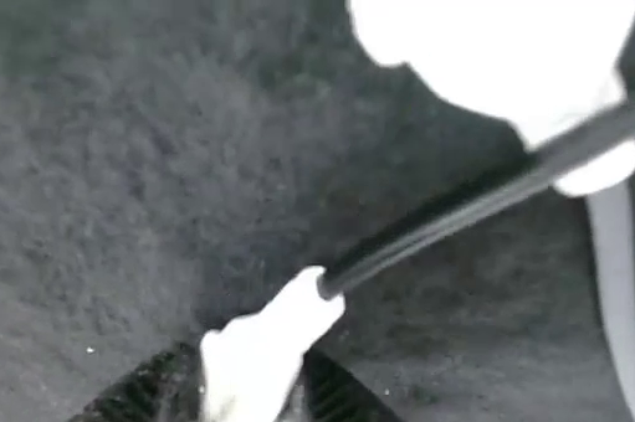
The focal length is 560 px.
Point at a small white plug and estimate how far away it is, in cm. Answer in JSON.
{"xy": [250, 370], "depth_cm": 11.4}
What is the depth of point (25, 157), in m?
0.09
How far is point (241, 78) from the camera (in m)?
0.07
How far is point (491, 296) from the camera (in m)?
0.10
